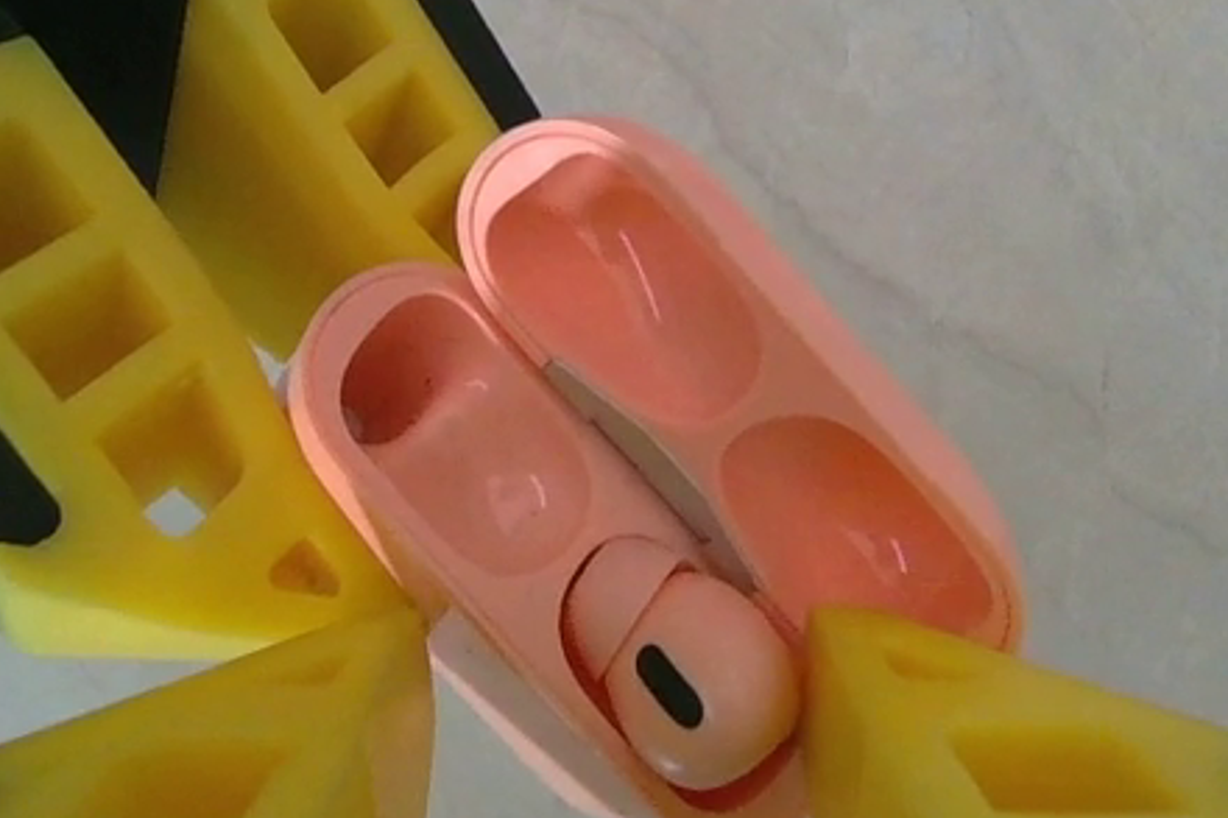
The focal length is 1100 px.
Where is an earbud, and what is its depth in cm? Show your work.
Position in the image: (693, 663)
Edges: (609, 545), (756, 766)
Size in pixels = √((756 − 609)² + (766 − 545)²) = 265 px
True size ≈ 2.1 cm
Depth = focal length × true size / size in pixels = 1100 × 2.1 / 265 = 8.7 cm
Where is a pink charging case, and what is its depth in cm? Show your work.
Position in the image: (629, 369)
Edges: (443, 668), (838, 319)
Size in pixels = √((838 − 443)² + (668 − 319)²) = 527 px
True size ≈ 4.6 cm
Depth = focal length × true size / size in pixels = 1100 × 4.6 / 527 = 9.6 cm
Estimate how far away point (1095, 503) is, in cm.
38.7
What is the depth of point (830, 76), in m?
0.462
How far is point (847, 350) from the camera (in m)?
0.091
